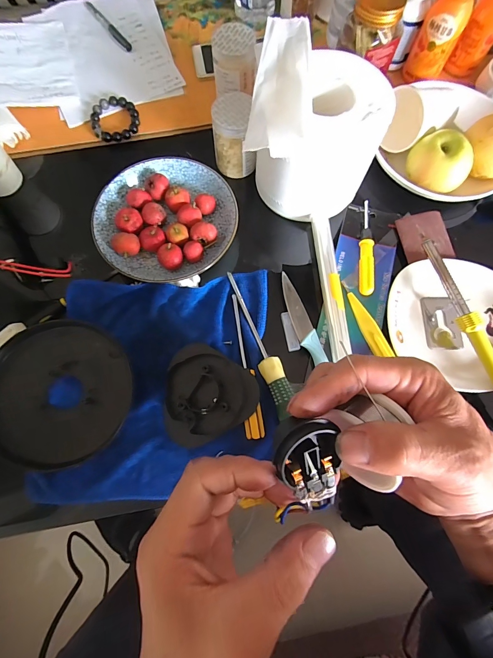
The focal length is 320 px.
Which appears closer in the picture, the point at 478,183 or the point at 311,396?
the point at 311,396

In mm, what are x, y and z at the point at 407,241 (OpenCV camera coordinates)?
(209, -114, 411)

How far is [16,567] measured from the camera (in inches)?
27.32

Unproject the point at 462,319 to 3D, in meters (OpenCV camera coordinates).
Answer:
(0.242, -0.011, 0.354)

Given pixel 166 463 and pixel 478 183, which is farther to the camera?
pixel 478 183

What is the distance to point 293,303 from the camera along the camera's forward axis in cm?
39.3

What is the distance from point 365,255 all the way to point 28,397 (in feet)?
1.425

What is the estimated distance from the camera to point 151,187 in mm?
408

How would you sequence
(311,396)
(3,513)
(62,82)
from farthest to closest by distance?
(62,82) → (3,513) → (311,396)

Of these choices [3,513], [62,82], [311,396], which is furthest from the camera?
[62,82]

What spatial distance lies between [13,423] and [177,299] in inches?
8.74

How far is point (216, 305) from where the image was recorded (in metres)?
0.393

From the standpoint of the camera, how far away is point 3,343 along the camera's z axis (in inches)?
14.24

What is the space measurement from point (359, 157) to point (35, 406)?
0.467m

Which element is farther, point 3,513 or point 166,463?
point 3,513

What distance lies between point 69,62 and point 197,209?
348 mm

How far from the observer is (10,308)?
447 mm

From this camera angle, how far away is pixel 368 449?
15.3cm

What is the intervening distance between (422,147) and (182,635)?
51.4 centimetres

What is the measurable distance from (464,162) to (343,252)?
175 mm

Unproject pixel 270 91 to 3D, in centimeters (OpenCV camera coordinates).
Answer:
(2.5, -25.1, 33.3)

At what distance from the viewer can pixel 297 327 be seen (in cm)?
38.5

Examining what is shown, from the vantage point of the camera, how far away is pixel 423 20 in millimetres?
425
